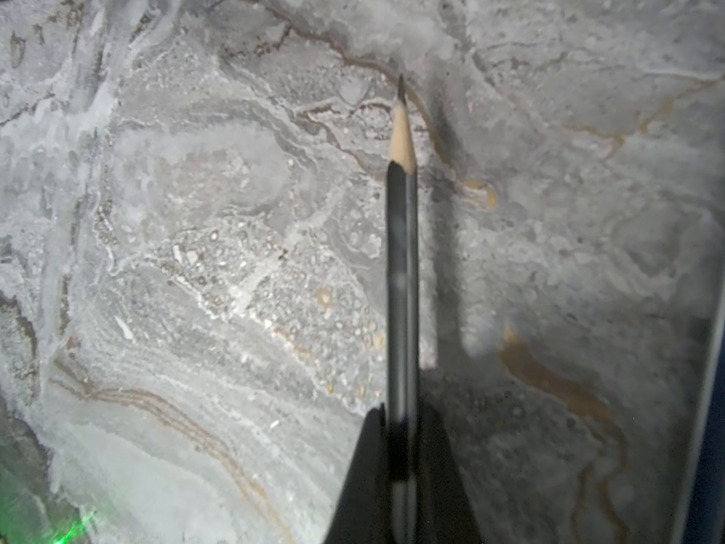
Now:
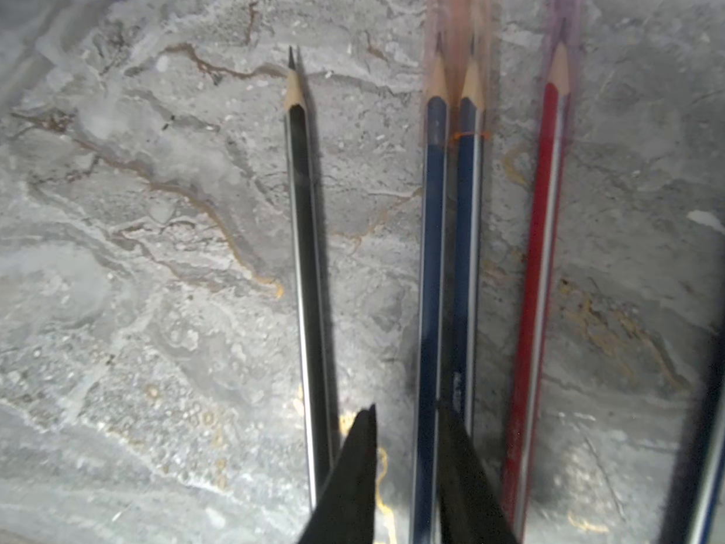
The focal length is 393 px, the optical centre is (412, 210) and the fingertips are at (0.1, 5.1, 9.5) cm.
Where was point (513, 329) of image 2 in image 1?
out of view
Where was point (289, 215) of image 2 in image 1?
[516, 101]
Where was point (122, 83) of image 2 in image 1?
out of view
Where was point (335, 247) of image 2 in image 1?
[581, 148]
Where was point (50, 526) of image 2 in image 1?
[212, 414]
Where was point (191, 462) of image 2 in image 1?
[359, 388]
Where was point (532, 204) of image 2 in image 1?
out of view
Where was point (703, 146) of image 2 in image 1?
out of view
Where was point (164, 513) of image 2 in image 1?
[324, 435]
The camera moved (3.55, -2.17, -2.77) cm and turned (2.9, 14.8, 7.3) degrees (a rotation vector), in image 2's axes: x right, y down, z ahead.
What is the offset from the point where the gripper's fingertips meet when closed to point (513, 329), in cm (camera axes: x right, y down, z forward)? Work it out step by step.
Same point in image 1: out of view, so can't triangulate
Depth by eye ≈ 11.2 cm
Right of the camera ≈ 2.9 cm
Down from the camera ≈ 3.2 cm
From the fingertips = (right, down, depth) - fingertips = (2.9, 3.2, 11.2) - (0.1, 5.1, 9.5) = (2.8, -1.9, 1.7) cm
Between the fingers? no
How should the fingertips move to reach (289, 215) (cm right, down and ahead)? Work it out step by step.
Same point in image 1: (516, 101)
Lens distortion: small
With the camera's turn undone = (516, 101) rotated by (-2.9, -14.8, -7.3) degrees = (399, 120)
Shift in x = 399 - 289 = 110 px
Pixels from centre = 399 - 412 = -13 px
Depth = (focal length × move right - pixels from centre × move ahead) / shift = (393 × 3.55 - (-13) × (-2.77)) / 110 = (1395.15 - 36.01) / 110 = 1359.14 / 110 = 12.4 cm
Right of the camera = (x - centre x) × depth / focal length = (289 - 412) × 12.4 / 393 = -3.9 cm
Down from the camera = (y - centre y) × depth / focal length = (215 - 210) × 12.4 / 393 = 0.2 cm
From the fingertips = (right, down, depth) - fingertips = (-3.9, 0.2, 12.4) - (0.1, 5.1, 9.5) = (-4.0, -4.9, 2.9) cm
Between the fingers? no
